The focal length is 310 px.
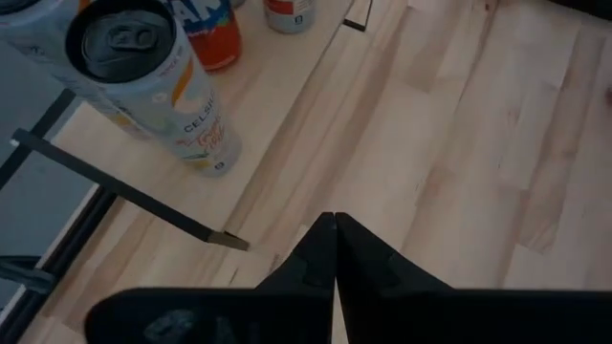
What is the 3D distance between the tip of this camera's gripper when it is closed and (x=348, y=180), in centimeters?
33.8

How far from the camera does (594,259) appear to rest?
412mm

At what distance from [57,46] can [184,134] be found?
8.4 centimetres

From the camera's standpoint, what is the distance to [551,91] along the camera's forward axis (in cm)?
48.6

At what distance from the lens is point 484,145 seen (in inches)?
18.08

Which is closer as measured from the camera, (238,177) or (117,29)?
(117,29)

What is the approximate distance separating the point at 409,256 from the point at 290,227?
16.5 centimetres

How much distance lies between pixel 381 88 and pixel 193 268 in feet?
1.25

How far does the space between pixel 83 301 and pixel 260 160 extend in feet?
1.04

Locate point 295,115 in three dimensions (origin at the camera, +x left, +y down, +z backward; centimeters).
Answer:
(2.0, -9.1, -47.3)

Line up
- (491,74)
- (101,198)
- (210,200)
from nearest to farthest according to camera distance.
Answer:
(210,200) < (101,198) < (491,74)

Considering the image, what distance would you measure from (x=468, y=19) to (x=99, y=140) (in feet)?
1.90

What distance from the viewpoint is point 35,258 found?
16.56 inches

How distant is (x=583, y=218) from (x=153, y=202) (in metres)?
0.54

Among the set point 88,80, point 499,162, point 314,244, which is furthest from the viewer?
point 499,162

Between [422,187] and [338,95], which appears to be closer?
[422,187]

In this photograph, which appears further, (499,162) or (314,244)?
(499,162)

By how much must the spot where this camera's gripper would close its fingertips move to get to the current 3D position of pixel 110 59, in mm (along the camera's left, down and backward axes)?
(107, -76, -41)

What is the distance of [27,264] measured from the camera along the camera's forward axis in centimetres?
40.1

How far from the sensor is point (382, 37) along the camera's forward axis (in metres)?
0.52

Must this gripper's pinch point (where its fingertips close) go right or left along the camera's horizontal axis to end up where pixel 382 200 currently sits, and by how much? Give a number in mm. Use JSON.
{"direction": "right", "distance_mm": 95}

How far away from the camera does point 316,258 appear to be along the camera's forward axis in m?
0.07

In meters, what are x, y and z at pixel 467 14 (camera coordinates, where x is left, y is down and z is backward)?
(-0.275, -0.277, -0.529)

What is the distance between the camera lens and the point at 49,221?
1269 mm

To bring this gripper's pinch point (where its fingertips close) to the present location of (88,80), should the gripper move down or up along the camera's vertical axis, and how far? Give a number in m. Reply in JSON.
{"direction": "up", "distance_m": 0.065}

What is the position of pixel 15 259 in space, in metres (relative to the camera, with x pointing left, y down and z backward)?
(0.392, 0.114, -0.412)

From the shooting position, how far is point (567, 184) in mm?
442
